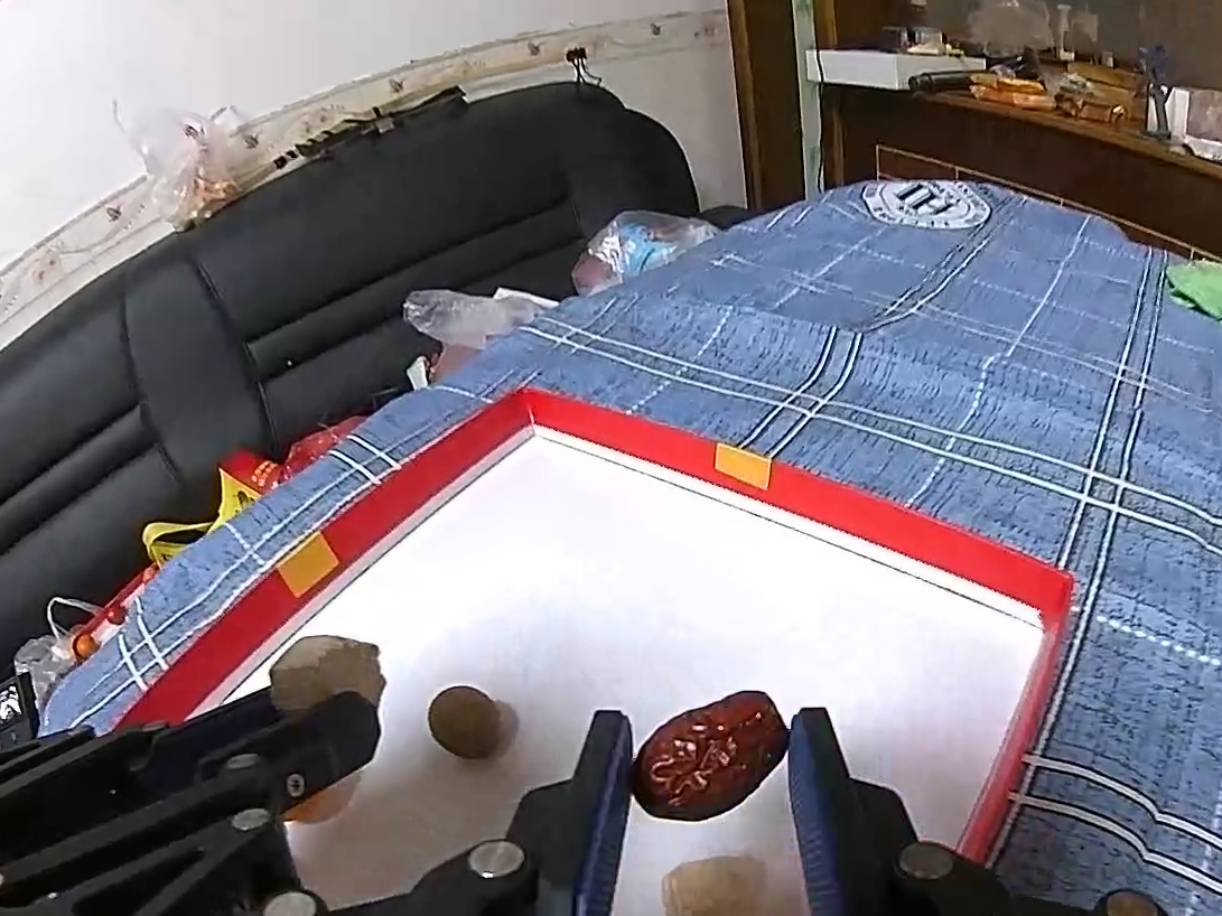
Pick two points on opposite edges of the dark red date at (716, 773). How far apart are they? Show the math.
Real span ≈ 1.8 cm
Edge pixels: (685, 712), (734, 809)
Span in pixels = √((734 - 685)² + (809 - 712)²) = 109 px
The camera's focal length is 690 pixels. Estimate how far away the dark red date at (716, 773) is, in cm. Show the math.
Distance from the camera = focal length × real span / span in pixels = 690 × 1.8 / 109 = 11.4 cm
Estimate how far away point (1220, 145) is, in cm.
52.6
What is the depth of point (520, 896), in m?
0.068
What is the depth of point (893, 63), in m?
0.751
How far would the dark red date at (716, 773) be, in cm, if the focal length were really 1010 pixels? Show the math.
Distance from the camera = focal length × real span / span in pixels = 1010 × 1.8 / 109 = 16.7 cm
